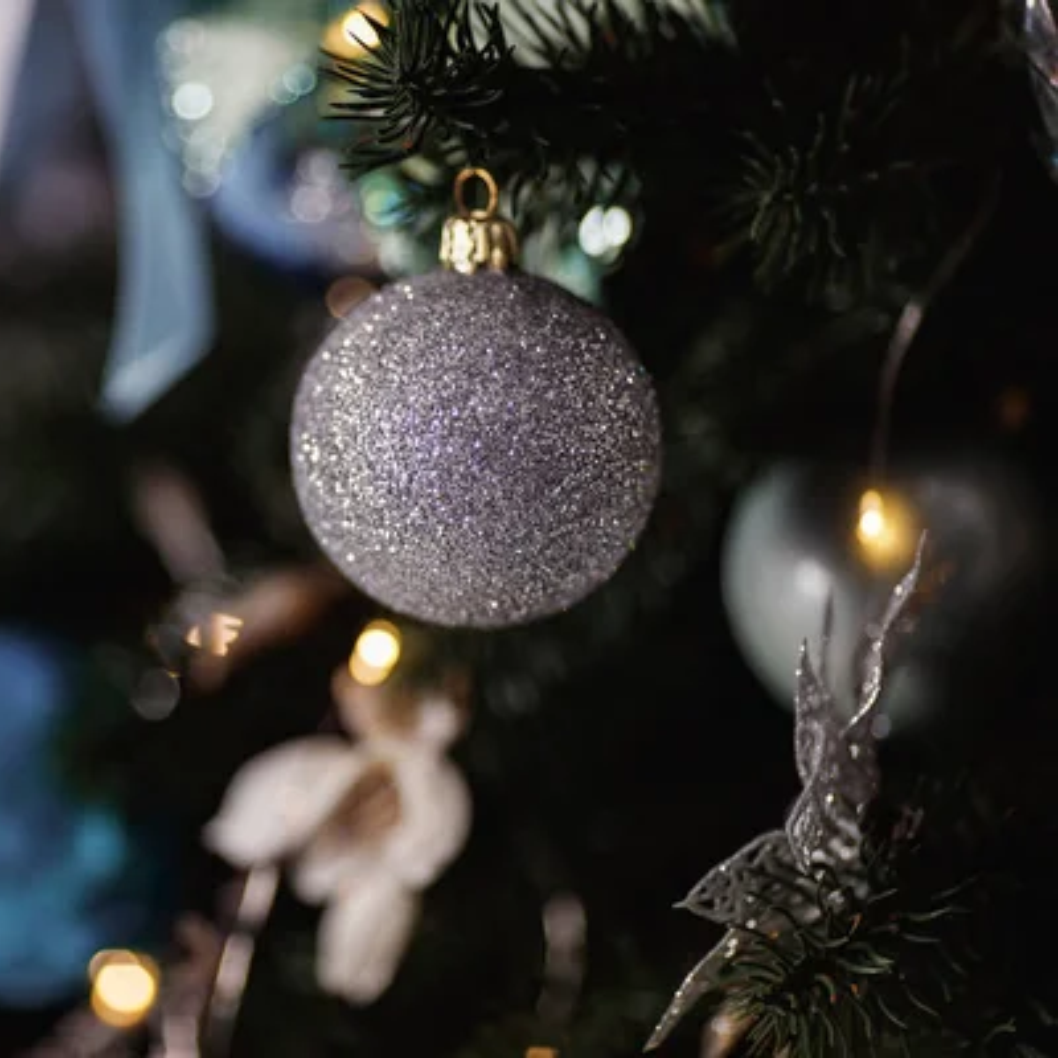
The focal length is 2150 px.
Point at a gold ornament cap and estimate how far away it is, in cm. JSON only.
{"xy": [477, 231], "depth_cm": 35.3}
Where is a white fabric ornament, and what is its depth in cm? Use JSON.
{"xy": [355, 826], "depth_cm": 42.4}
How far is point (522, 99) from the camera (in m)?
0.34
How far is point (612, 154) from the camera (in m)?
0.36
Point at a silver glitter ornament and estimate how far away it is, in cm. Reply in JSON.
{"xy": [477, 440], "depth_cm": 33.7}
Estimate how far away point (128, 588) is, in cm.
55.5
